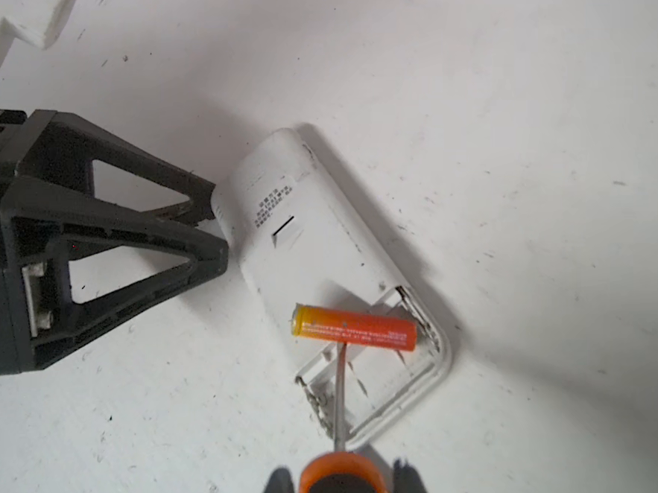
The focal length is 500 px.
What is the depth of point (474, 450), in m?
0.161
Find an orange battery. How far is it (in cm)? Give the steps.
Position in the image: (359, 329)
Opposite edges: (292, 320), (416, 336)
Size in pixels = sqrt((416 - 292)^2 + (336 - 320)^2) = 125 px
Physical size ≈ 4.3 cm
Depth = focal length * physical size / size in pixels = 500 * 4.3 / 125 = 17.2 cm
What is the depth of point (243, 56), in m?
0.301
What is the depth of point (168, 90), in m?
0.324
